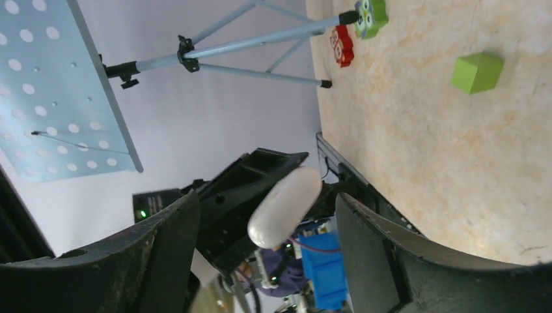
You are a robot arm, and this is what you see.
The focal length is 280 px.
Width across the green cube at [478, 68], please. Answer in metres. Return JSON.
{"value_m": 0.036}
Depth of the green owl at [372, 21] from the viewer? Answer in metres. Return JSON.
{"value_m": 0.383}
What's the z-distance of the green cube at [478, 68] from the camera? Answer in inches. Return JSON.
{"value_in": 9.0}
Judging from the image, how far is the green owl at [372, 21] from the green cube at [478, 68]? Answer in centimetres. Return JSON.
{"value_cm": 19.5}
